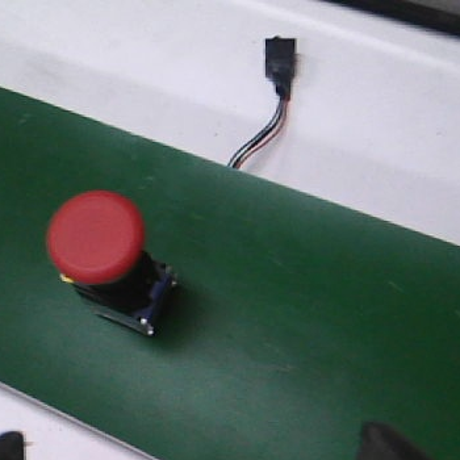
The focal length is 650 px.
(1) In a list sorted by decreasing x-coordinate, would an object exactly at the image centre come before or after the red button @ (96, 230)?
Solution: before
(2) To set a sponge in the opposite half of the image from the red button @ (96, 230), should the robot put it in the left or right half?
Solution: right
